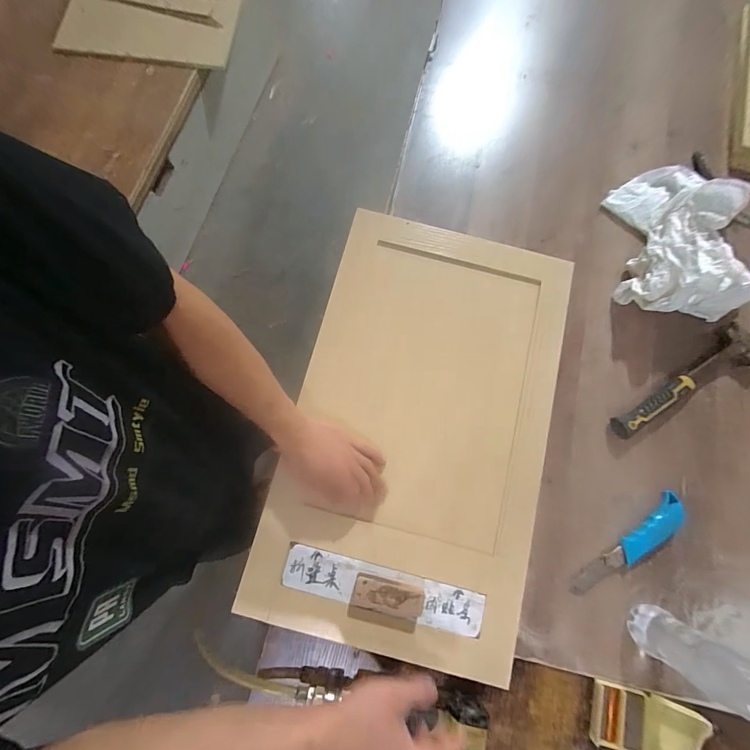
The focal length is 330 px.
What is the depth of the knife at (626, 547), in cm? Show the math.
Opposite edges: (577, 595), (680, 500)
True span across the line of sight ≈ 20.7 cm
Span in pixels = √((680 − 577)² + (595 − 500)²) = 140 px
Depth = focal length × true span ÷ span in pixels = 330 × 20.7 ÷ 140 = 48.8 cm
